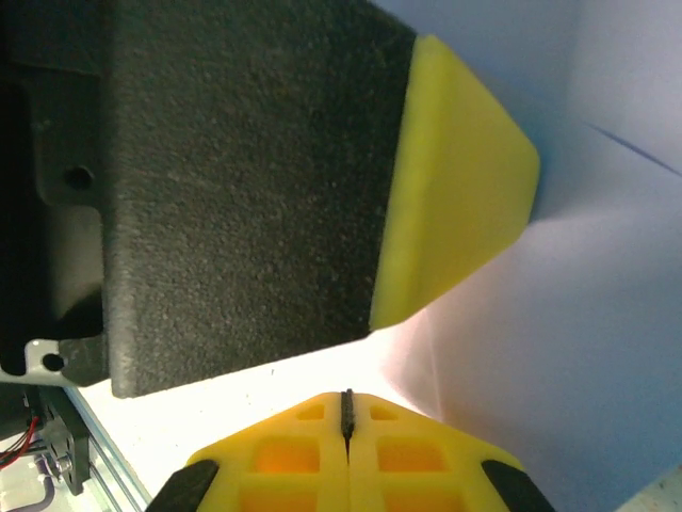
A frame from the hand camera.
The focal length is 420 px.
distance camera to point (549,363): 8.0 centimeters
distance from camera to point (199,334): 4.9 centimeters
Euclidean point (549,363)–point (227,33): 7.7 centimeters
